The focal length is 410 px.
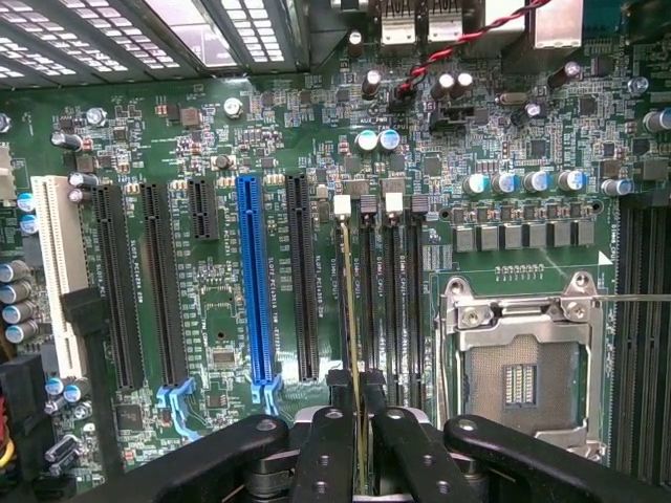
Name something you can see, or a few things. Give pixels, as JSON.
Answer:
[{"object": "ram", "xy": [353, 355]}]

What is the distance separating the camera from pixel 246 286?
0.578 ft

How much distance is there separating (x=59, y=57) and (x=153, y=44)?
3.6 centimetres

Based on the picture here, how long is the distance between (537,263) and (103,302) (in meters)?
0.19

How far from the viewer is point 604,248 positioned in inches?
7.18

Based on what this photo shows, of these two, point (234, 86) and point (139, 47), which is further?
point (234, 86)

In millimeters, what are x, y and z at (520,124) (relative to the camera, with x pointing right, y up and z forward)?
(79, 56, 174)

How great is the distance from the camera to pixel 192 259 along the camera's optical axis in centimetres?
18.4

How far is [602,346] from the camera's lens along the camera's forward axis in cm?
18.7

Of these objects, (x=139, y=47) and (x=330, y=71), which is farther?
(x=330, y=71)

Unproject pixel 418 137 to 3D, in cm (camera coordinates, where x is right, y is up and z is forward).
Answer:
(3.6, 5.1, 17.7)

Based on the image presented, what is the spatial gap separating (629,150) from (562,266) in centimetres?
5.7

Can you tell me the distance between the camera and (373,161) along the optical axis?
17.8 cm

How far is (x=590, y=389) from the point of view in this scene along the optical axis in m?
0.19

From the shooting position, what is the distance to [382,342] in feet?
0.61

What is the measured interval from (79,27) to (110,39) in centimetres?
1.0

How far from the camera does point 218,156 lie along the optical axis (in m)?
0.18
